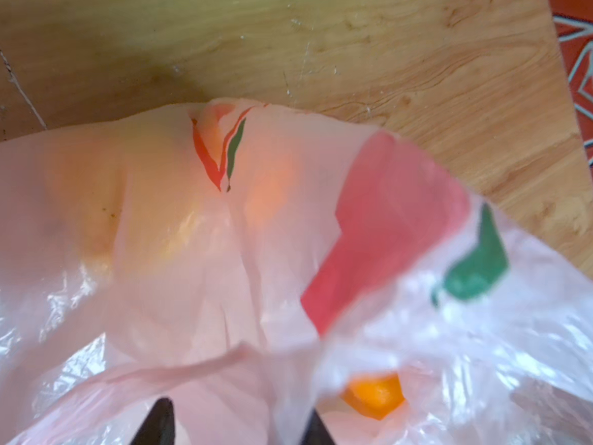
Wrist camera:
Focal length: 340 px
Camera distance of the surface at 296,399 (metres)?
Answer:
0.079 metres
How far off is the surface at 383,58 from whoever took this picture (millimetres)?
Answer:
327 millimetres
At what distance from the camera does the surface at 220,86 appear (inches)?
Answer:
9.5 inches
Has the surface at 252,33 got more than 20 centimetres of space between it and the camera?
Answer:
Yes
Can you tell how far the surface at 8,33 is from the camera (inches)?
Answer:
6.7 inches
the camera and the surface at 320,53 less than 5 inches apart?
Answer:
No
